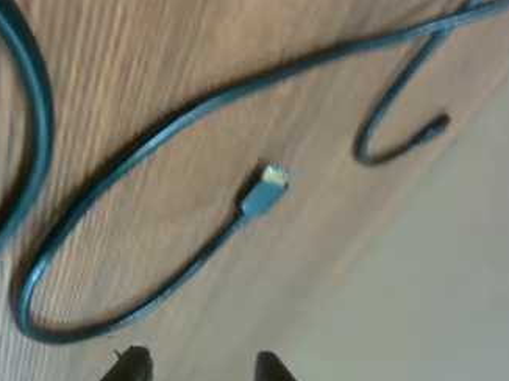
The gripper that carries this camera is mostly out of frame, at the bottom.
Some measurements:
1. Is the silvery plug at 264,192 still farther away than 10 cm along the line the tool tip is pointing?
yep
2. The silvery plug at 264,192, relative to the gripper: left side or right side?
I'm going with right.
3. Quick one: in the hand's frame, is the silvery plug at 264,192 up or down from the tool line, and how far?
Go 2.4 cm down.
